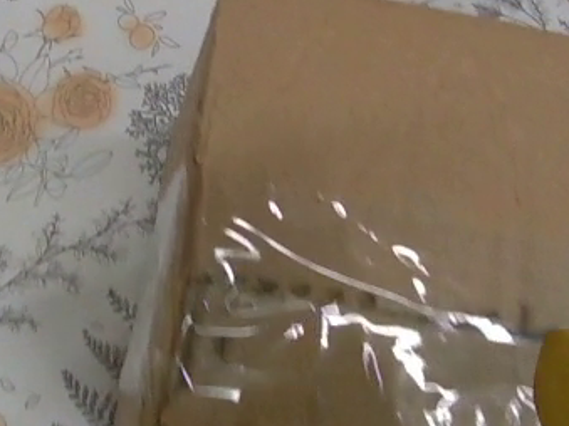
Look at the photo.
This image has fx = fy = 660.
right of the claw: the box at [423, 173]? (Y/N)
Y.
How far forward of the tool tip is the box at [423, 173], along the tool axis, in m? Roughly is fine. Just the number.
0.05
